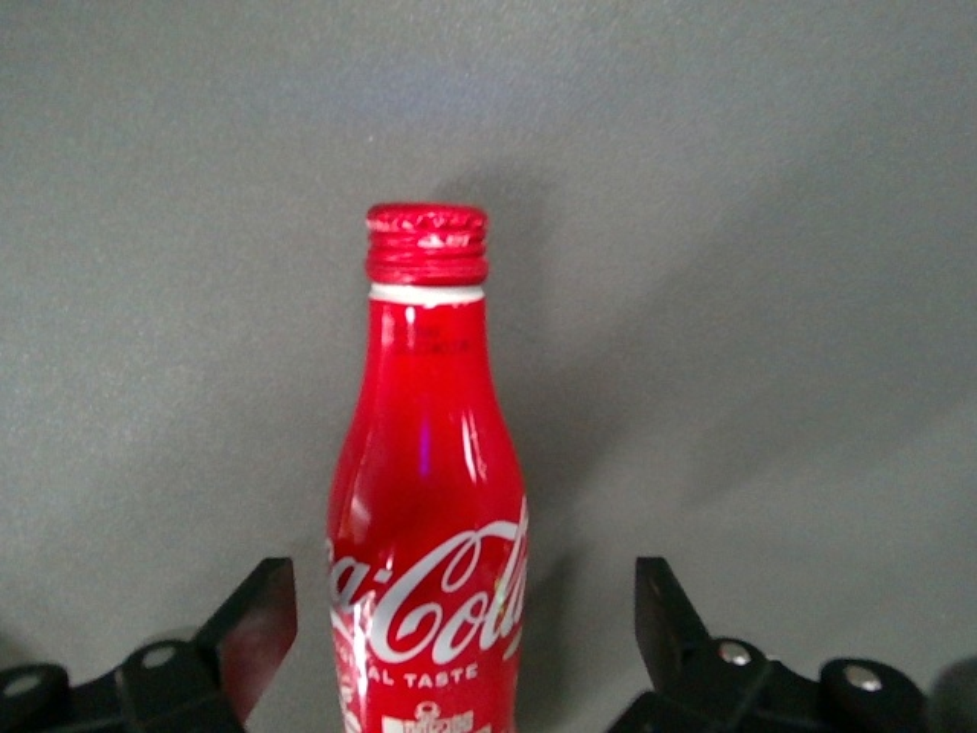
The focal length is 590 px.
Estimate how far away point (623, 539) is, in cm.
18.3
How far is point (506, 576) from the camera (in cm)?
13.1
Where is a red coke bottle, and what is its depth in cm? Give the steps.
Position in the image: (425, 526)
Endpoints: (338, 468), (518, 468)
Apparent size = 518 - 338 = 180 px
Real size ≈ 4.1 cm
Depth = focal length · real size / apparent size = 590 · 4.1 / 180 = 13.4 cm
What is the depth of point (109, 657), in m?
0.180
